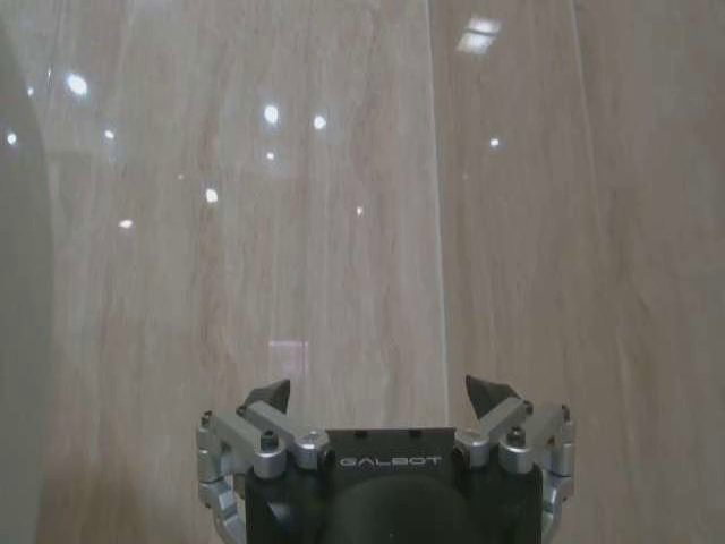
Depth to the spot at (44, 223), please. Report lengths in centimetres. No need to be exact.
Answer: Maybe 38 centimetres.
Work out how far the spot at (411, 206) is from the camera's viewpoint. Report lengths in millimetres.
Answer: Roughly 477 millimetres from the viewpoint.
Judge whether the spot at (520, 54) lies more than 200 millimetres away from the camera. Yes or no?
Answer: yes
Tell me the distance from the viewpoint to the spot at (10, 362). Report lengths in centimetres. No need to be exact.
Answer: Roughly 35 centimetres.
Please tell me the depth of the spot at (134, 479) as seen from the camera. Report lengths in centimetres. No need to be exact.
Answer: Around 35 centimetres.
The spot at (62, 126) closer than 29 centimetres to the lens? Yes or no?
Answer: no
